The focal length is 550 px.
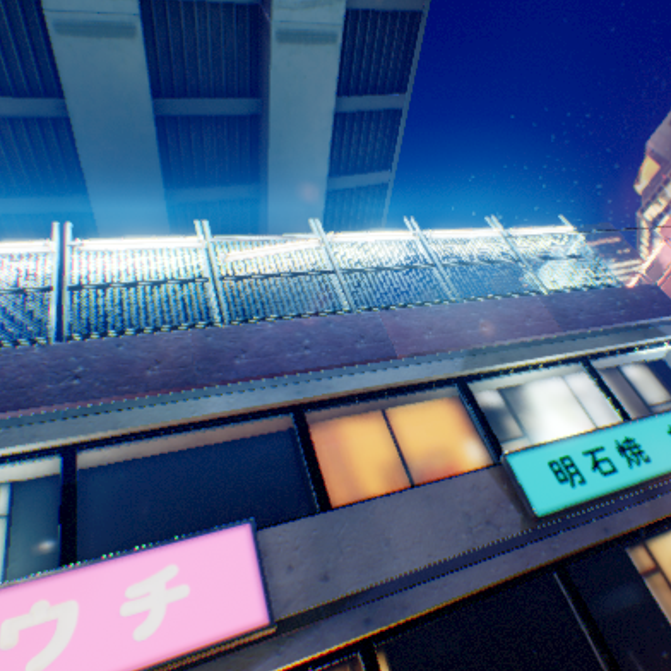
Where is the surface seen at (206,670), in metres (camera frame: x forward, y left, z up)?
(5.87, 1.16, -3.12)

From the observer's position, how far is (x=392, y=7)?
16.6 meters

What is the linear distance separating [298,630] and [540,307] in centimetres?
699

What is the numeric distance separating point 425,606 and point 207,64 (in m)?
16.3

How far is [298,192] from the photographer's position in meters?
19.7

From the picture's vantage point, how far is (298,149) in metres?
18.3

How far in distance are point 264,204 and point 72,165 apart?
20.3 feet

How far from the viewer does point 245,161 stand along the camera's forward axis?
1998 centimetres

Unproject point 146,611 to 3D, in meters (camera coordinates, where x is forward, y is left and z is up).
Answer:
(5.96, 1.75, -2.61)

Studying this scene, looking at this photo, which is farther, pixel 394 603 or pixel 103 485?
pixel 103 485

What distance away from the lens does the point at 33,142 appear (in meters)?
17.7

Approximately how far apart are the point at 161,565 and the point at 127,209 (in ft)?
48.1

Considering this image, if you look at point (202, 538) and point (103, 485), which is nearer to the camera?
point (202, 538)

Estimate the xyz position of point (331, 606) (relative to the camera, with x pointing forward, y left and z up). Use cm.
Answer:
(638, -1, -288)

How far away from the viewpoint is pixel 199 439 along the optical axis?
316 inches

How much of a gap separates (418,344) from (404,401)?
3.09ft

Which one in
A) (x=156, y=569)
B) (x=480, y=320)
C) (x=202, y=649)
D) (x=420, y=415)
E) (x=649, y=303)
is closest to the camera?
(x=202, y=649)

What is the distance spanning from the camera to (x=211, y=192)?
20200 millimetres

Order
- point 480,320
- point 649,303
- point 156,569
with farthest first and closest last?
point 649,303, point 480,320, point 156,569

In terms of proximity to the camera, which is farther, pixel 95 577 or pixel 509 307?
pixel 509 307

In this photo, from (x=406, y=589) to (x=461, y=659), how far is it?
1186mm

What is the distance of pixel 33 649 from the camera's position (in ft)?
18.6

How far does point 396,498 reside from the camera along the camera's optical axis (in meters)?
7.29
